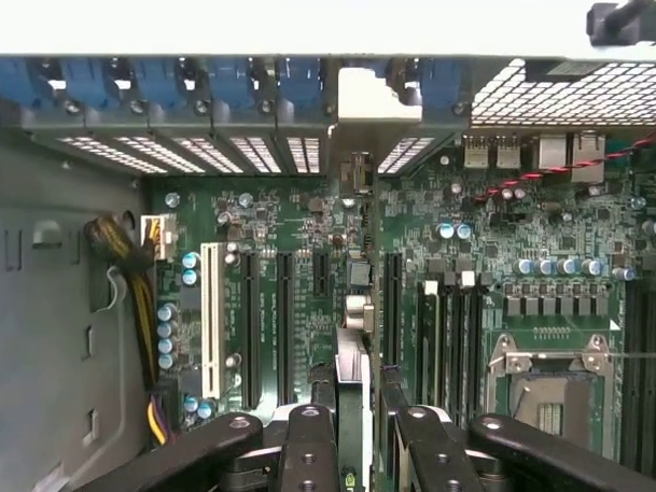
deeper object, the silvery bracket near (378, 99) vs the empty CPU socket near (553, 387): empty CPU socket
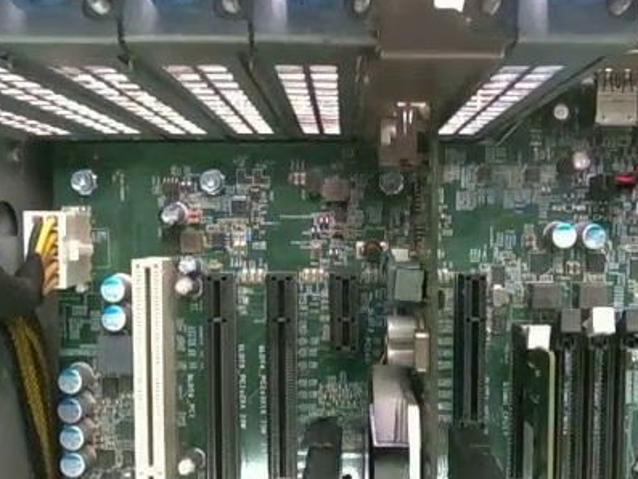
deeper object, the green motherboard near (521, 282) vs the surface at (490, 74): green motherboard near (521, 282)
